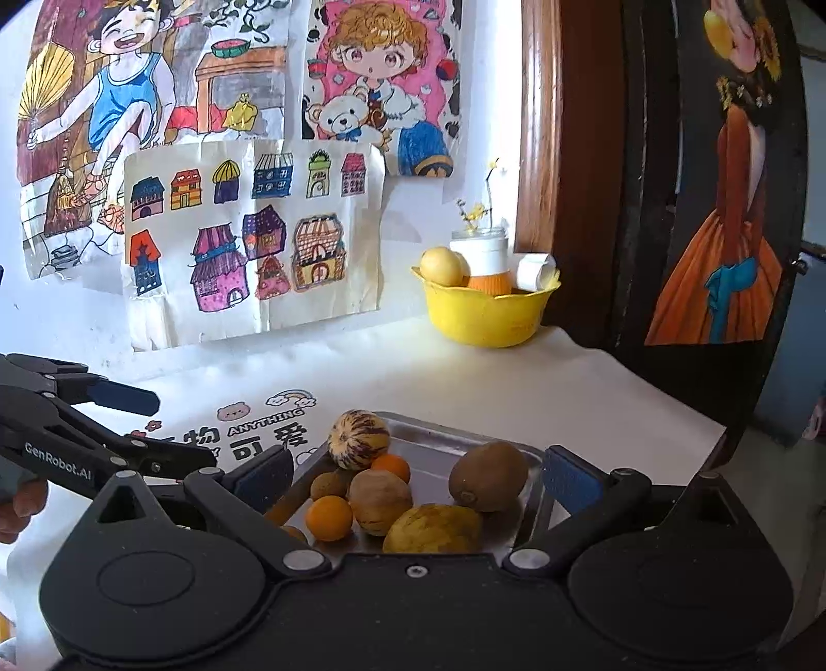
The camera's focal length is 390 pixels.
Prompt: Straight-line distance, the yellow bowl at (x=465, y=315) to the metal tray at (x=431, y=448)? Use a full sentence.
Response: From the yellow bowl at (x=465, y=315) to the metal tray at (x=431, y=448) it is 203 millimeters.

Prompt: How far should the jaws open to grab the striped melon at (x=360, y=436)? Use a full sentence.
Response: The striped melon at (x=360, y=436) is roughly 52 millimeters across.

Prompt: Please estimate how far the brown kiwi-like fruit at (x=489, y=478) lies from the striped melon at (x=360, y=436). Use a full sentence.
Response: The brown kiwi-like fruit at (x=489, y=478) and the striped melon at (x=360, y=436) sit about 106 millimeters from each other.

